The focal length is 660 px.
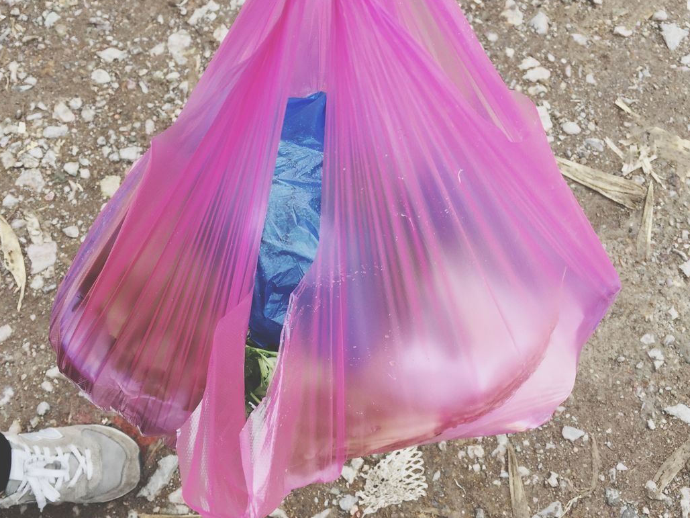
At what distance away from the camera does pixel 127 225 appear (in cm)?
80

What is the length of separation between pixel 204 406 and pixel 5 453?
1.50 ft

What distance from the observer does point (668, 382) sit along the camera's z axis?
126 cm

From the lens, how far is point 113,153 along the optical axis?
1.39 meters

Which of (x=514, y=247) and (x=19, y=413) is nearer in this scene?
(x=514, y=247)

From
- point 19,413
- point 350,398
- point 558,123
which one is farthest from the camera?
point 558,123

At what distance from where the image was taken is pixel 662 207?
140cm

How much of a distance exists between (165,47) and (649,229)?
112 centimetres

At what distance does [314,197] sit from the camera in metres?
0.90

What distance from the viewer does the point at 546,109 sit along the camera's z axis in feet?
4.85

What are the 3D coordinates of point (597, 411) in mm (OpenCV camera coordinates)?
(463, 281, 1234)

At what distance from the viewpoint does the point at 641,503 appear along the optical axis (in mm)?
1177

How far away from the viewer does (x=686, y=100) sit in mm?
1501

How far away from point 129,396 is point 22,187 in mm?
693

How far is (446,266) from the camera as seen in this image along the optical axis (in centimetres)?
74

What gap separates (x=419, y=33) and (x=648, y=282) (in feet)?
2.57

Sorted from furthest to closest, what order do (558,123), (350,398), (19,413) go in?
(558,123), (19,413), (350,398)

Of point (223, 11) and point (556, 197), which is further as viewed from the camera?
point (223, 11)

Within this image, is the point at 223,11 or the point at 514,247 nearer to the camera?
the point at 514,247

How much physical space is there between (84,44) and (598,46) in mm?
1177

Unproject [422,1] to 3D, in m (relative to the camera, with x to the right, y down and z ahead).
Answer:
(0.09, -0.31, 0.81)

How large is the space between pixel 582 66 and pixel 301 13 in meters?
0.98

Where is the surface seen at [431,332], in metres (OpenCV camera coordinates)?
(0.10, 0.08, 0.75)
